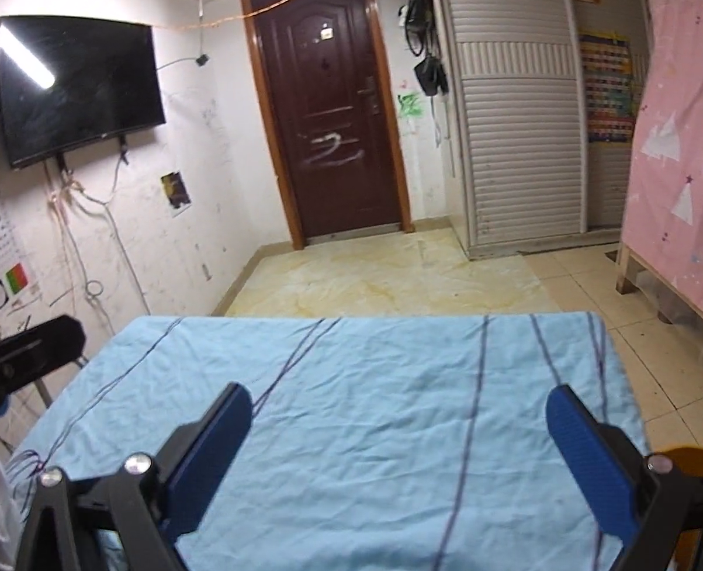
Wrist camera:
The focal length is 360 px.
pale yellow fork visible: NO
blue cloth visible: YES
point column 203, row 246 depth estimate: 77.6 inches
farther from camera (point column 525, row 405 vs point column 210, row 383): Point column 210, row 383
